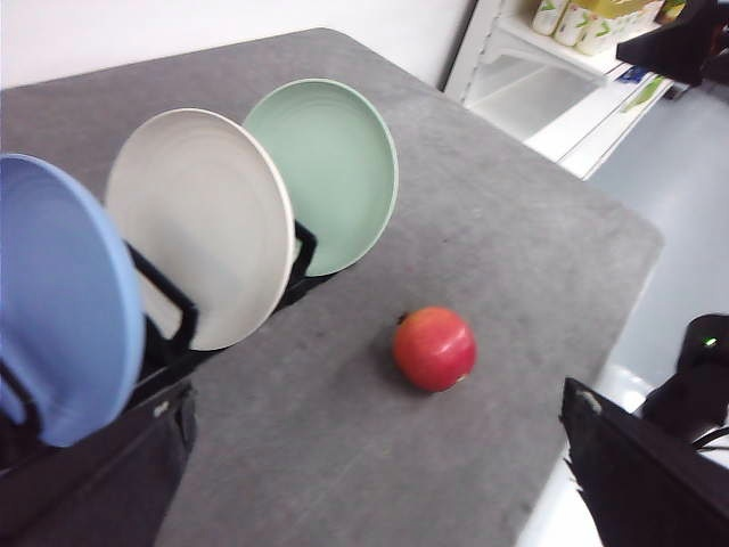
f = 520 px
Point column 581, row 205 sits 0.880 m from the camera.
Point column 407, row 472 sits 0.457 m from the camera.
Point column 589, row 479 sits 0.110 m from the camera.
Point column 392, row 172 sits 0.511 m from the camera.
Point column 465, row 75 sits 1.708 m from the camera.
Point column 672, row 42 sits 0.373 m from the camera.
